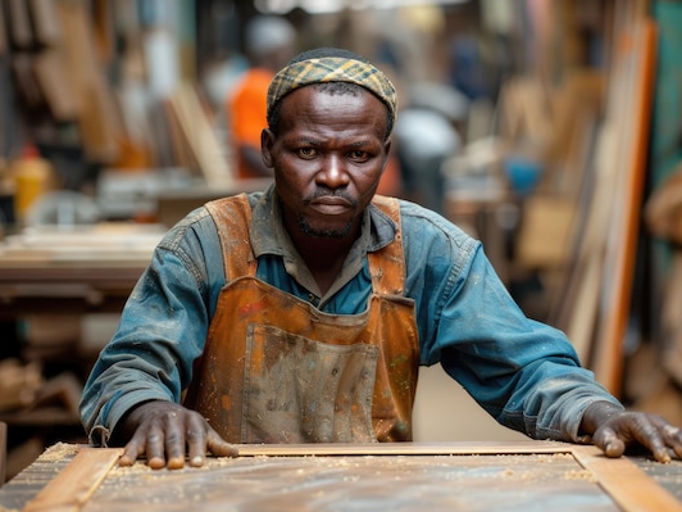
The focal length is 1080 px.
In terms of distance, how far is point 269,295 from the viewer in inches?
103

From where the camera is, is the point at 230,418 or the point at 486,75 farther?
the point at 486,75

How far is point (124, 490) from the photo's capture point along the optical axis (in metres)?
1.84

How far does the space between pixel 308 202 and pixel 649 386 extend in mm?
3209

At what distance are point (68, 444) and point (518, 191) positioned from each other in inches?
304

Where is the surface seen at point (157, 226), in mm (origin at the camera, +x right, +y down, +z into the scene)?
(-877, -141, 5152)

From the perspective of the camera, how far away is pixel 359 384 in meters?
2.66

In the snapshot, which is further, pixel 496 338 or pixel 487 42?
pixel 487 42

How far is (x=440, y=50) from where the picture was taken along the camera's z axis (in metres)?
20.2

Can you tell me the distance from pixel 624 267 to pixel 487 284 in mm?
2747

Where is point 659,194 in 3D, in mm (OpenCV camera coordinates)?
(1584, -306, 5321)

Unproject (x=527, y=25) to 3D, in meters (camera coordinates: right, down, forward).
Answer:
(2.44, -3.02, 14.05)

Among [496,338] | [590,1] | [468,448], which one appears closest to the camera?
[468,448]

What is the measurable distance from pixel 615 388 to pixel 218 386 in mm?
2999

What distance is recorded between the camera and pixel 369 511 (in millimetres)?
1710

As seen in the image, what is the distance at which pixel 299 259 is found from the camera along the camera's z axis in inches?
105

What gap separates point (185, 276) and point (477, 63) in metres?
16.9

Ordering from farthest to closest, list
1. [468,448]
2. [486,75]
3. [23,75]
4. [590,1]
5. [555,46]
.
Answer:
[486,75]
[555,46]
[590,1]
[23,75]
[468,448]

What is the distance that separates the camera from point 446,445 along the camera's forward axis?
7.05 feet

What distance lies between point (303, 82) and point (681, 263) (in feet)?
10.6

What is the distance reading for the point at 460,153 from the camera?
566 inches

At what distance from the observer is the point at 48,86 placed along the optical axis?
25.2 ft

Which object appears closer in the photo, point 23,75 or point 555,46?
point 23,75
